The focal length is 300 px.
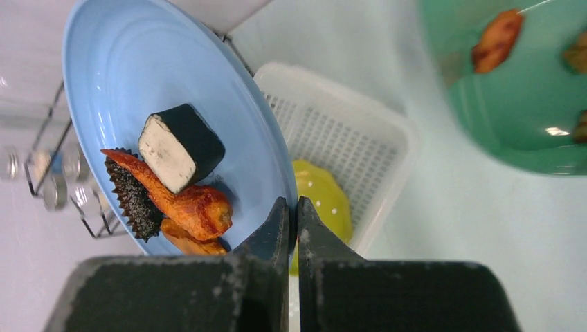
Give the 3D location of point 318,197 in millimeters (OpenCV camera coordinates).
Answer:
(36, 47, 467)

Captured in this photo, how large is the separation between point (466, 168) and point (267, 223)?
0.370m

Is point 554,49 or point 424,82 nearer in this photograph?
point 554,49

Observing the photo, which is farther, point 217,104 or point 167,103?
point 167,103

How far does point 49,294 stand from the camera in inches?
26.88

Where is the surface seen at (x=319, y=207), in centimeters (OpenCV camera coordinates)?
(3.7, 6.3, 46.6)

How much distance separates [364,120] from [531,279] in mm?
294

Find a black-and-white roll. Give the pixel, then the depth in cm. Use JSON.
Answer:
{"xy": [180, 146], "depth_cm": 16.3}

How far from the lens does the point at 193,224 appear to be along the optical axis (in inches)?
7.38

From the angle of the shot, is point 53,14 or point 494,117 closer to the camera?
point 494,117

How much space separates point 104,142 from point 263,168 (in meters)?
0.148

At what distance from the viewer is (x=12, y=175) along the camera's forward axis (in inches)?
21.29

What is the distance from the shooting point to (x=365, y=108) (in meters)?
0.358

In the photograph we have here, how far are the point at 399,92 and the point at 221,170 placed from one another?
1.110 ft

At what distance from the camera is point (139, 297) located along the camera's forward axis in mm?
31

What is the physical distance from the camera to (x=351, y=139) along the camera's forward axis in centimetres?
47.4

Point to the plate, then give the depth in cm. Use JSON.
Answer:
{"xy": [131, 76], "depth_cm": 18.7}

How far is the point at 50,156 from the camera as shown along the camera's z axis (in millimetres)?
549

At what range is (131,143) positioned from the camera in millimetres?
216

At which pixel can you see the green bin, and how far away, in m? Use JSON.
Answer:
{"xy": [505, 104], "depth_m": 0.364}
